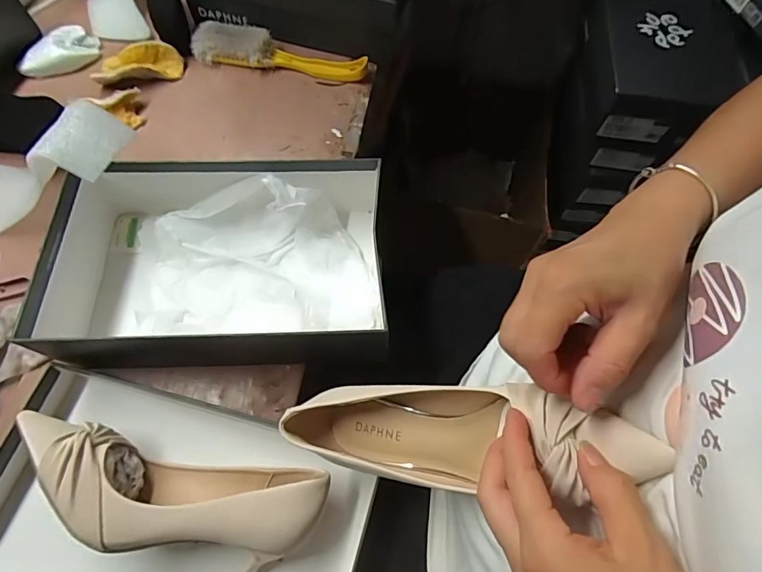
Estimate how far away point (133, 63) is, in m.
0.571
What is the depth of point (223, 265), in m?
0.402
